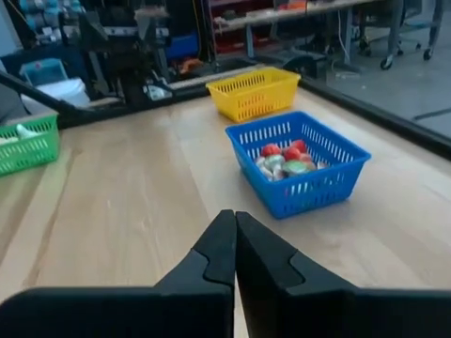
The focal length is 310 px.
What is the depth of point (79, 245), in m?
0.340
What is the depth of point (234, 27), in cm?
317.3
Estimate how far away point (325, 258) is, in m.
0.273
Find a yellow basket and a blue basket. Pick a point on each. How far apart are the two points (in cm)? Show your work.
Yellow basket: pixel (251, 94), depth ~ 53.8 cm
Blue basket: pixel (307, 192), depth ~ 30.4 cm
Offset in the image plane ~ 15.7 cm
Depth offset = 53.8 - 30.4 = 23.4 cm
Straight-line distance = sqrt(offset in the image plane**2 + depth offset**2) = sqrt(15.7**2 + 23.4**2) = 28.2 cm
